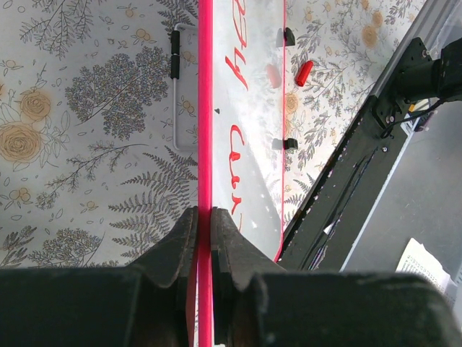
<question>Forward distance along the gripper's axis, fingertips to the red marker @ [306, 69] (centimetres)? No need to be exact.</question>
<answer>34 cm</answer>
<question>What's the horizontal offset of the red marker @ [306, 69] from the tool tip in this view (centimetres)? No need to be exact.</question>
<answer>14 cm to the right</answer>
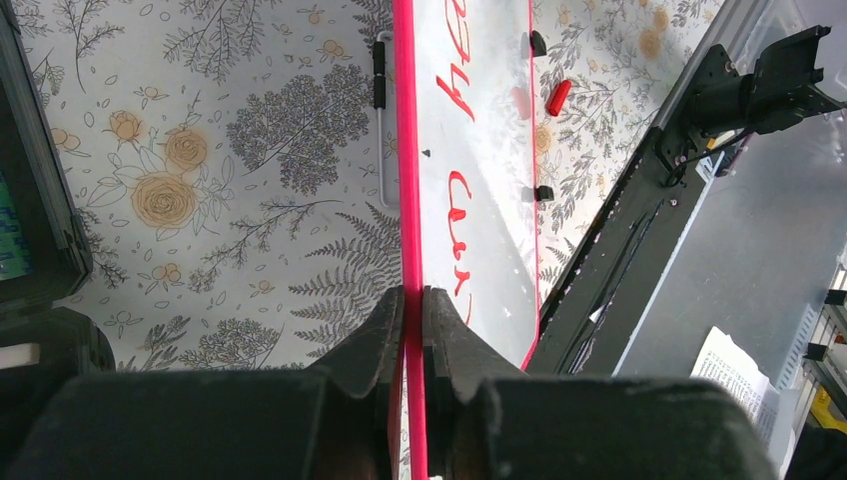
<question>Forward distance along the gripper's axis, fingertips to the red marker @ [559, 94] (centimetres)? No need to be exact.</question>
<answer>34 cm</answer>
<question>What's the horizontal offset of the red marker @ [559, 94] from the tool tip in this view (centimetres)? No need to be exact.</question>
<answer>15 cm to the right</answer>
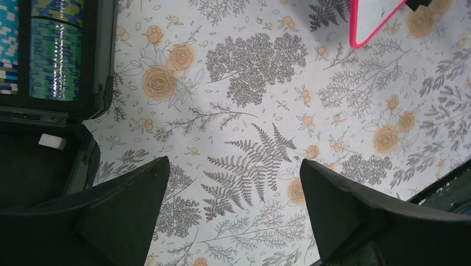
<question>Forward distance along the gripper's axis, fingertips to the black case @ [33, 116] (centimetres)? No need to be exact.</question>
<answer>7 cm</answer>
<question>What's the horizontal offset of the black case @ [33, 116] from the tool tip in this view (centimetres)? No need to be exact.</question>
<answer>19 cm to the left</answer>
